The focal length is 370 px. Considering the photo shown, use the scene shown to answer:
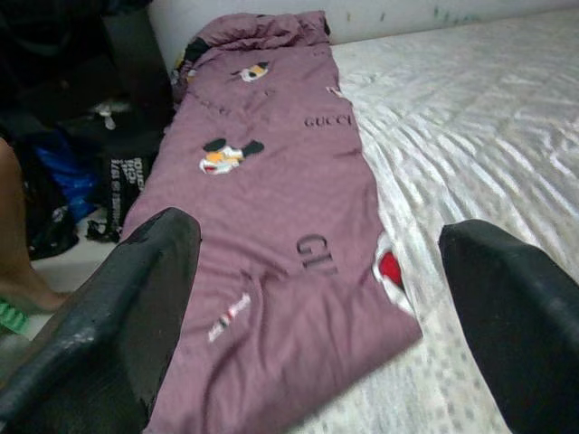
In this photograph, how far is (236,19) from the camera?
1.241m

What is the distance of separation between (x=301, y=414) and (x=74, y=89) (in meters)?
1.062

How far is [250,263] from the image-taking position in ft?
1.614

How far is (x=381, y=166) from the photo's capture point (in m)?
0.668

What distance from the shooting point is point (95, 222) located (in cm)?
130.8

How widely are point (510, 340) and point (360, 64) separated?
3.818ft

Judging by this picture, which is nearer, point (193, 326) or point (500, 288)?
point (500, 288)

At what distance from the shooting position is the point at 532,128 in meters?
0.698

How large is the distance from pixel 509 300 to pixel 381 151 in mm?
666

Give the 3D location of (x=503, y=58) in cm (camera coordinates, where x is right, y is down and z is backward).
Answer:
(58.1, -41.4, -99.6)

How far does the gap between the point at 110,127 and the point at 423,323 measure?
1.062 metres

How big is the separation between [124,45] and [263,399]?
106.0 cm

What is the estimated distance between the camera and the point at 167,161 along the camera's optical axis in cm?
78.1

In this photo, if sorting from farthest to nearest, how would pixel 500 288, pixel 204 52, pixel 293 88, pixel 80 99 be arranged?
pixel 204 52 → pixel 80 99 → pixel 293 88 → pixel 500 288

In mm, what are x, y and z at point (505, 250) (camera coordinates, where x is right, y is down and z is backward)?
(45, 8, -76)

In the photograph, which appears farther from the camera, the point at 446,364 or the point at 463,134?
the point at 463,134

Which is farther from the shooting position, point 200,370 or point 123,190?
point 123,190

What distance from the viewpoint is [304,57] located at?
44.69 inches

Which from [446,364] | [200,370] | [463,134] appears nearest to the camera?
[200,370]

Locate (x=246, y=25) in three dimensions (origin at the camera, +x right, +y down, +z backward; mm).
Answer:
(-138, -617, -1226)

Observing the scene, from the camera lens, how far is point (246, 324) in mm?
387

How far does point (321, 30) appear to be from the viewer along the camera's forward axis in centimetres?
119.6
